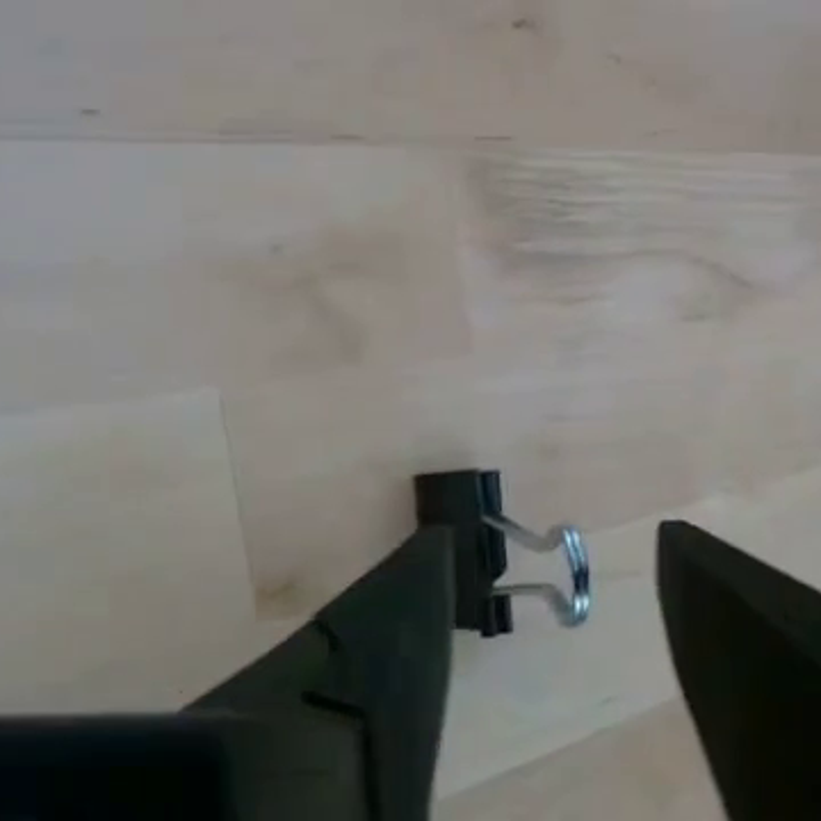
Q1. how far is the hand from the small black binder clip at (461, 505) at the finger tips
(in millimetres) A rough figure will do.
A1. 42

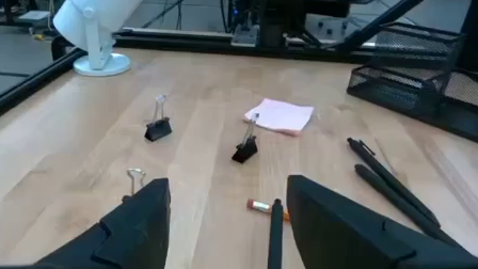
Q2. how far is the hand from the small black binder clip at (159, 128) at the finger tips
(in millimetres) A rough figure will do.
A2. 318

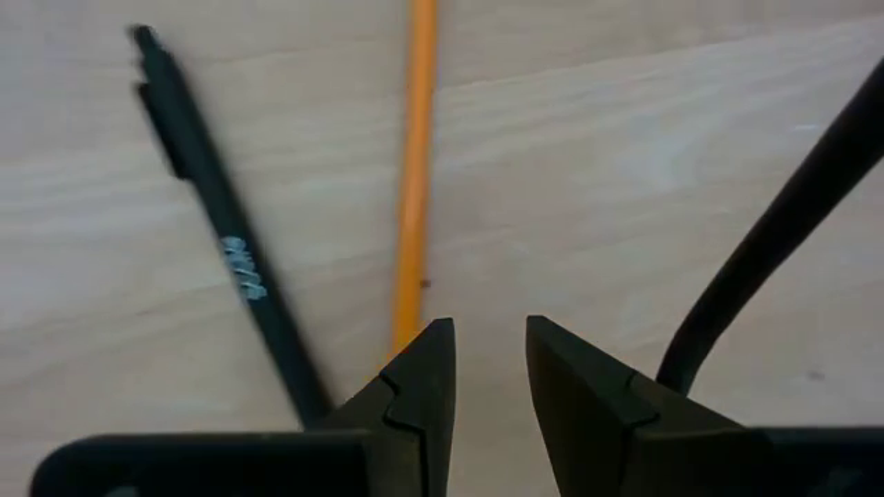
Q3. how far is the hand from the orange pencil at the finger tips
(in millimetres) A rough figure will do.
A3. 84

